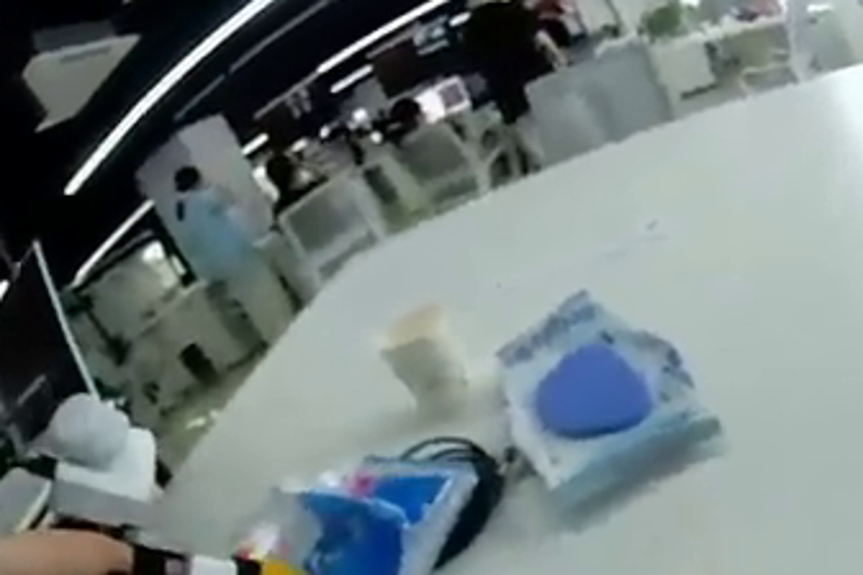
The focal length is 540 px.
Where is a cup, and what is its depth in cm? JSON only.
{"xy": [425, 358], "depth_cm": 43.8}
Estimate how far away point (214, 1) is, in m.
3.044
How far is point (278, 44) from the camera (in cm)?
453.5
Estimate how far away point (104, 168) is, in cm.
411.0
